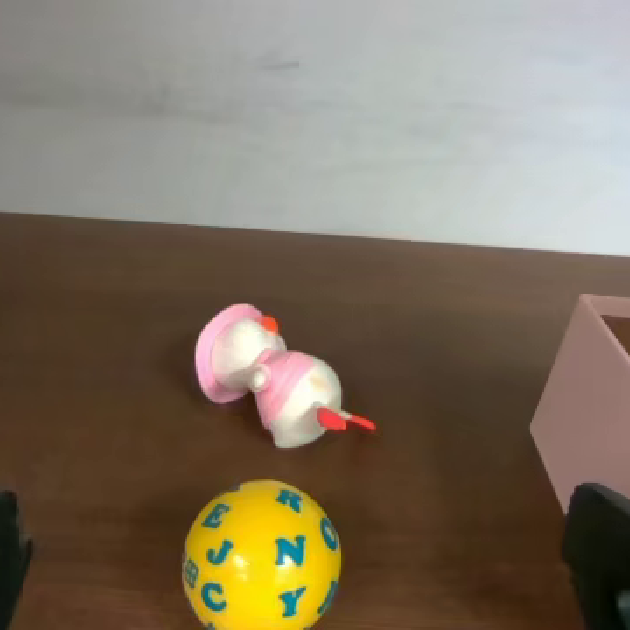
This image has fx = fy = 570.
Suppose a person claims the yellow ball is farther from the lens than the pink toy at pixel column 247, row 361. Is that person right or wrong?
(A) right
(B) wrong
(B)
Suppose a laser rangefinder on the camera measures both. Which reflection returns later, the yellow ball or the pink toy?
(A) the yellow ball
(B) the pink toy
(B)
